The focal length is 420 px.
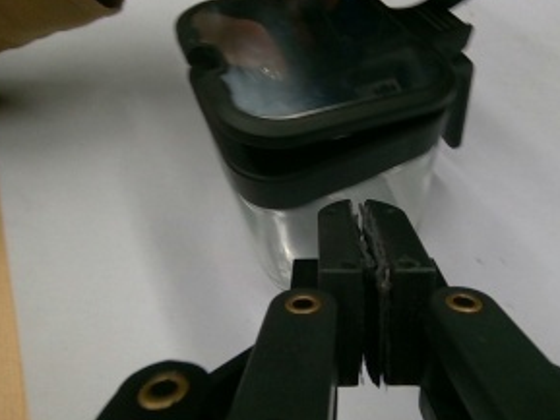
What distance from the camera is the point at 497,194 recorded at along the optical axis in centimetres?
19.6

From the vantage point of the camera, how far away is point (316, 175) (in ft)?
0.363

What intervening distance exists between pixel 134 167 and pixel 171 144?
0.079ft

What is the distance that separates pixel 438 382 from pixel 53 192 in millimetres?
229

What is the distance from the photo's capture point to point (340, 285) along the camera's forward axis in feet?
0.242

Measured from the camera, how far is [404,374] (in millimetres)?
72

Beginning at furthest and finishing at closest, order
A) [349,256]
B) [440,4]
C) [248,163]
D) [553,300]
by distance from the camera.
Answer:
[553,300] > [440,4] > [248,163] > [349,256]

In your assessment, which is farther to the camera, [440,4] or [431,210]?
[431,210]

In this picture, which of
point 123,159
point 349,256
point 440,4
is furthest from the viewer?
point 123,159

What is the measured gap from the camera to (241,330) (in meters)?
0.177

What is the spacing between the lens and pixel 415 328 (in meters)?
0.071

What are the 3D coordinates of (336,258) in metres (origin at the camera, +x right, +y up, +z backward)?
(0.011, -0.009, -0.078)

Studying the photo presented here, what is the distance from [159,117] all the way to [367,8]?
16.0 cm

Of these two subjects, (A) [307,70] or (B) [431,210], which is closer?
(A) [307,70]

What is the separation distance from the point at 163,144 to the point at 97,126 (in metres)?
0.047

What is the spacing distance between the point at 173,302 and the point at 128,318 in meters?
0.019

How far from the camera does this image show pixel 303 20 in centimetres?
13.7

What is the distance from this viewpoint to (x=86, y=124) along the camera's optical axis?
0.266 m

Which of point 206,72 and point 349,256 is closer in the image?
point 349,256

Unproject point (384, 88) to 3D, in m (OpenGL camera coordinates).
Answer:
(0.030, 0.035, -0.117)

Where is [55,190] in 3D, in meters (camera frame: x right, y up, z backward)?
(-0.120, 0.011, -0.238)

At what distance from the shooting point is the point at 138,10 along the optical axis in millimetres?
336

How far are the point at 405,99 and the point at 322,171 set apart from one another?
0.103ft
